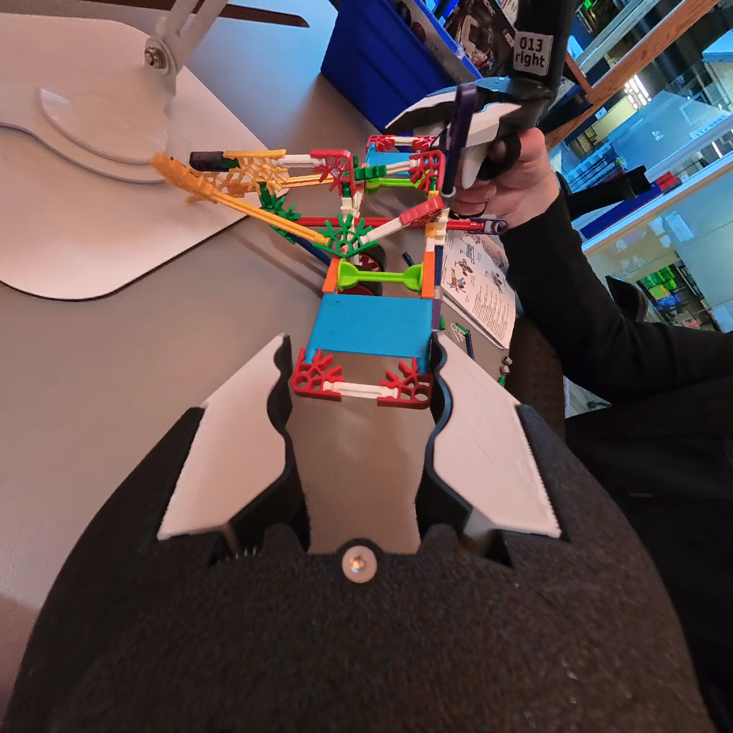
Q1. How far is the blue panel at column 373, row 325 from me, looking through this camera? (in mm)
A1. Its depth is about 152mm.

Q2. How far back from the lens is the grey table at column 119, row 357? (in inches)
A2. 6.2in, roughly.

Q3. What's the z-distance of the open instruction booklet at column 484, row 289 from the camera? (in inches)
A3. Looks like 15.8in.

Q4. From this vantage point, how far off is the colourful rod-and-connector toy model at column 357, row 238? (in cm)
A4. It's about 17.6cm away.

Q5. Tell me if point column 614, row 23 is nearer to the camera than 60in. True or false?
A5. False.

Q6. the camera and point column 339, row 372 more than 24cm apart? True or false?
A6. False.

